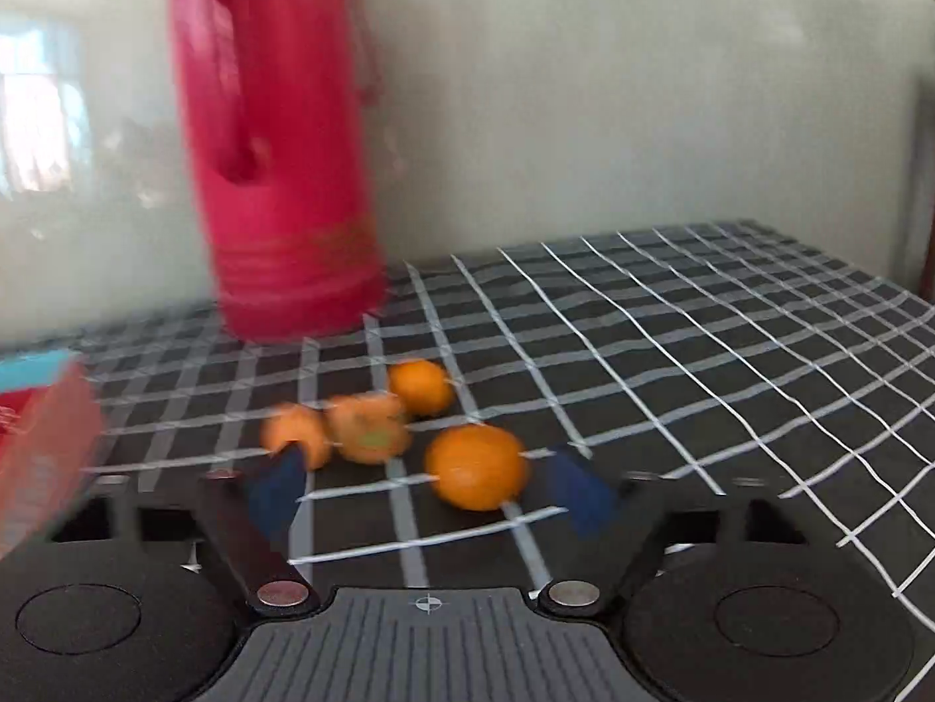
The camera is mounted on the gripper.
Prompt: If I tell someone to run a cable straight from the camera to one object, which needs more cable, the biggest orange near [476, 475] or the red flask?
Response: The red flask.

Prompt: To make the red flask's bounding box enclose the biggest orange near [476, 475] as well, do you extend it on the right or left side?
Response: Right.

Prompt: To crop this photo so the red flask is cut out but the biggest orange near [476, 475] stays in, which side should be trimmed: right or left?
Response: Left.

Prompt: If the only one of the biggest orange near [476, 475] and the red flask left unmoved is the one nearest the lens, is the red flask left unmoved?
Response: No.

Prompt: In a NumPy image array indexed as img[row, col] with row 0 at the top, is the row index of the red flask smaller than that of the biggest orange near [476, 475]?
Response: Yes.

